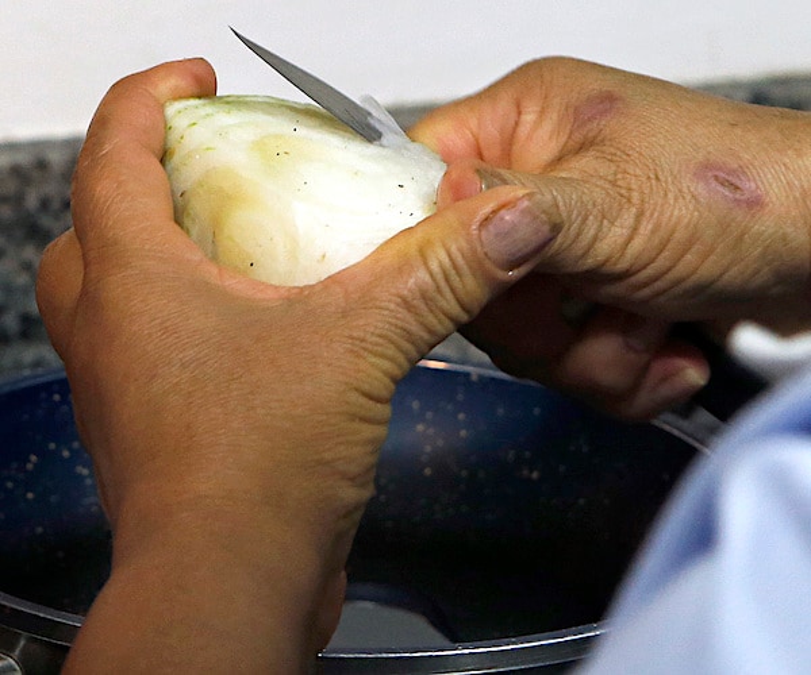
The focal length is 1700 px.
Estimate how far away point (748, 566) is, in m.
0.25
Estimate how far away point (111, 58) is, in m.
0.61
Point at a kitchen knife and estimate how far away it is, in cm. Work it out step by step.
Pixel: (323, 95)
Endpoints: (231, 30), (383, 134)
Size in pixels = sqrt((383 - 231)^2 + (134 - 30)^2) = 184 px
Real size: about 4.7 cm
Distance from the camera = focal length * real size / size in pixels = 1700 * 4.7 / 184 = 43.4 cm
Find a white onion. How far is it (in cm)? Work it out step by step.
Pixel: (288, 185)
Endpoints: (164, 164), (431, 209)
Size in pixels = sqrt((431 - 164)^2 + (209 - 164)^2) = 271 px
Real size: about 6.7 cm
Distance from the camera = focal length * real size / size in pixels = 1700 * 6.7 / 271 = 42.0 cm
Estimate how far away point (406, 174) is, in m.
0.42
